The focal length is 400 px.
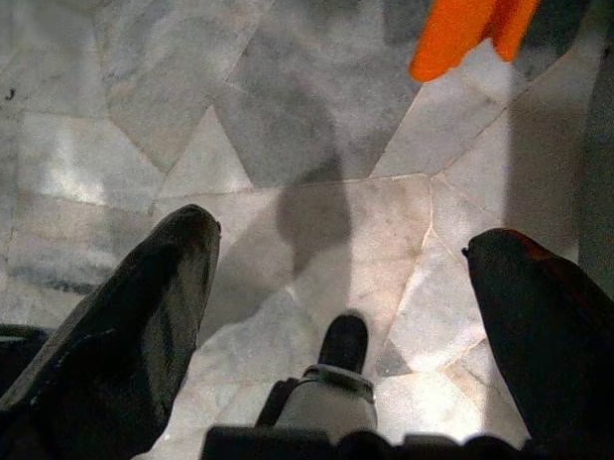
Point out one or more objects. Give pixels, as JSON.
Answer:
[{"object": "orange garment", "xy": [470, 26]}]

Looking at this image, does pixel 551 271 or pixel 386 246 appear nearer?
pixel 551 271

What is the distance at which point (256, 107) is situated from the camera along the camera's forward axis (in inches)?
27.00

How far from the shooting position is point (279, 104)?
68.1 centimetres

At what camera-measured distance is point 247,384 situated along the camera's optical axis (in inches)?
25.59

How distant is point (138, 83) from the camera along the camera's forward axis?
0.724 m

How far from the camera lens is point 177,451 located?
0.654m

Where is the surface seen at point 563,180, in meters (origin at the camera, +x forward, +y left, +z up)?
(0.608, -0.389, 0.074)

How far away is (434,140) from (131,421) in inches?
25.35

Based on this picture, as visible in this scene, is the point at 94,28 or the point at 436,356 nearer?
the point at 436,356

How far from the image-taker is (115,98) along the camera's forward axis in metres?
0.727

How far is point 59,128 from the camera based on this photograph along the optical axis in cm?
73.8

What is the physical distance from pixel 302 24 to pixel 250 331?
0.524 meters

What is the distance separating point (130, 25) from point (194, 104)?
20.7 centimetres

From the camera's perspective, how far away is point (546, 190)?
61.1cm

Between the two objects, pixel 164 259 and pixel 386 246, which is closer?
pixel 164 259

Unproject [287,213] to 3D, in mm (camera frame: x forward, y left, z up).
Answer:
(665, 33, 27)

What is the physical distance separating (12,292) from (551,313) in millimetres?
860
